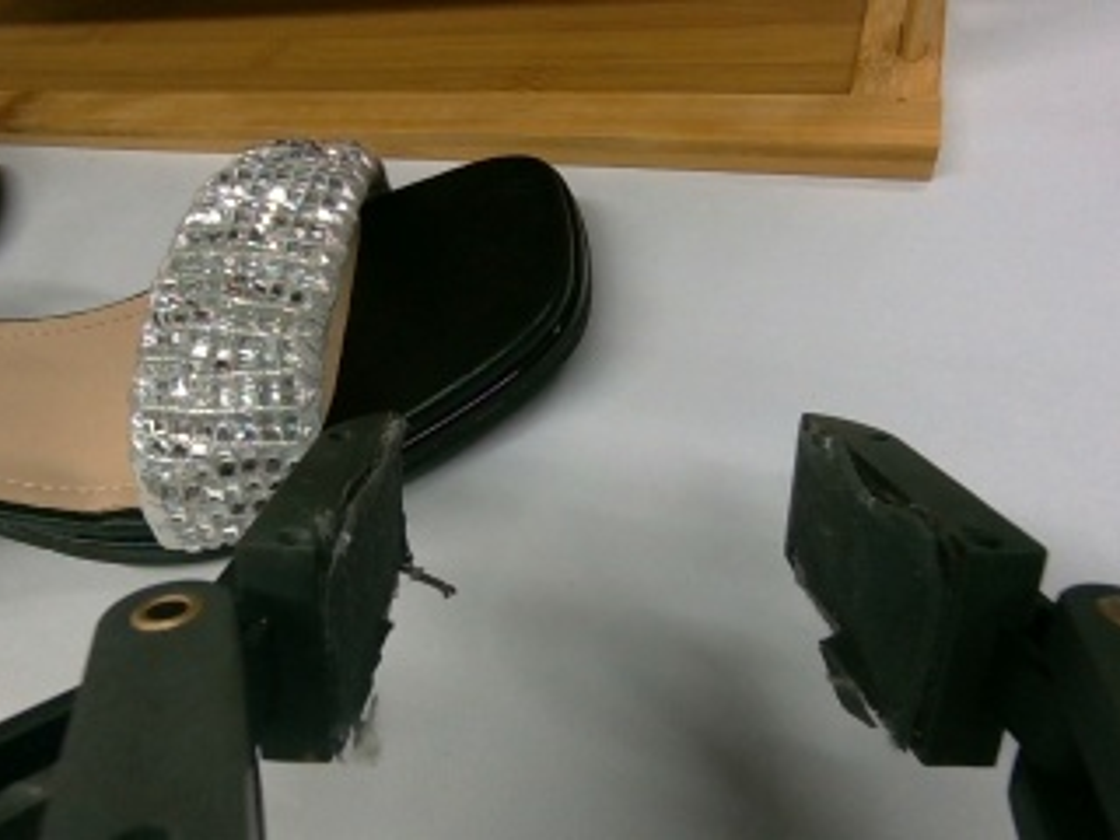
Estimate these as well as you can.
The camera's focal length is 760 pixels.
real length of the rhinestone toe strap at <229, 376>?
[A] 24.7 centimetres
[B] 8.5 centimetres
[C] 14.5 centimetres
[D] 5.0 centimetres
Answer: B
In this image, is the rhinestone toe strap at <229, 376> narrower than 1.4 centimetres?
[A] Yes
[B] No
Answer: B
